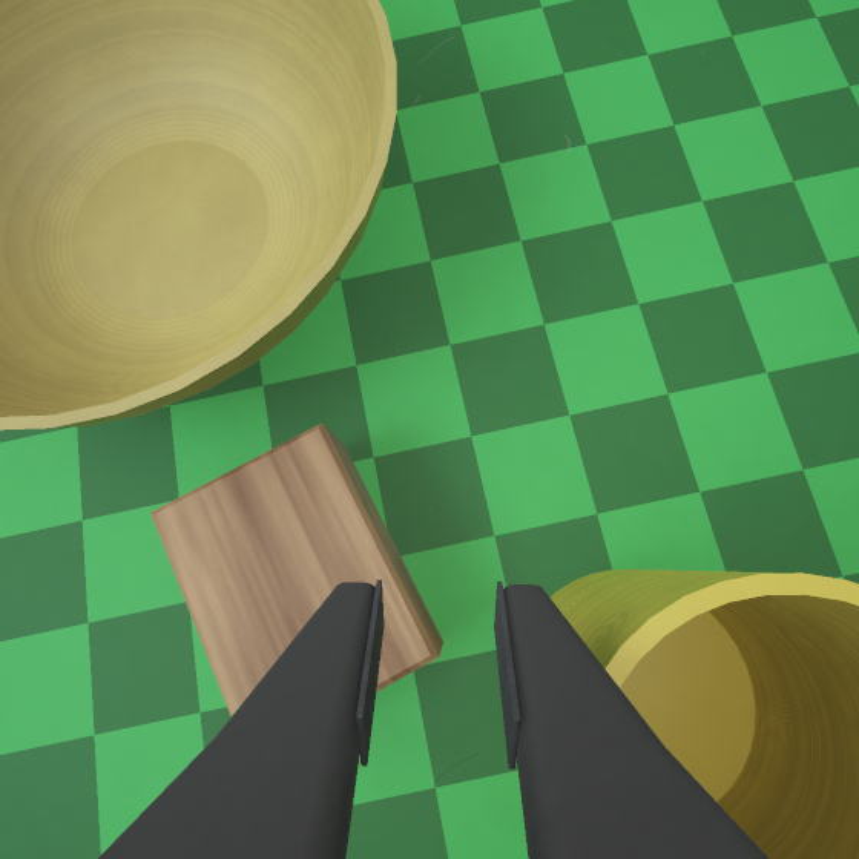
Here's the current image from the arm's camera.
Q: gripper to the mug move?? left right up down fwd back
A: 8.2 cm right, 6.7 cm down and 3.8 cm forward
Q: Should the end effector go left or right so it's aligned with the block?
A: left
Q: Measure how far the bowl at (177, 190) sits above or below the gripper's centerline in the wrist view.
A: 4.9 cm up
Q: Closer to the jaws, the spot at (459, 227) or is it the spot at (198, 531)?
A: the spot at (198, 531)
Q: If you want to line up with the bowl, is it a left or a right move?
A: left
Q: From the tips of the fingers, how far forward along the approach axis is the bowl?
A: 14.7 cm
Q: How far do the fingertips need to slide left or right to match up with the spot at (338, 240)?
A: 2.4 cm left
